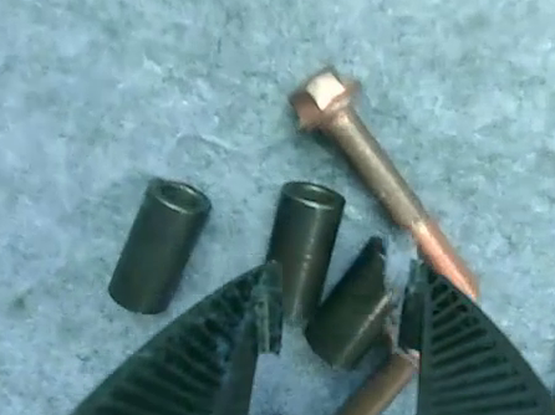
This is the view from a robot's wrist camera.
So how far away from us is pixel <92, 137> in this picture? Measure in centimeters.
Roughly 16.4 cm from the viewpoint.

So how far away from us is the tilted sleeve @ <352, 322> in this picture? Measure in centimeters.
Roughly 15.2 cm from the viewpoint.

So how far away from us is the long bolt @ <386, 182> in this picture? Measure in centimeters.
Roughly 14.4 cm from the viewpoint.

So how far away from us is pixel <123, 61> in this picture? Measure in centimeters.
Roughly 15.6 cm from the viewpoint.

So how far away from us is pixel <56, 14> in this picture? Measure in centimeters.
Roughly 15.5 cm from the viewpoint.

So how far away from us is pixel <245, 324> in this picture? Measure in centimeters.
Roughly 10.9 cm from the viewpoint.

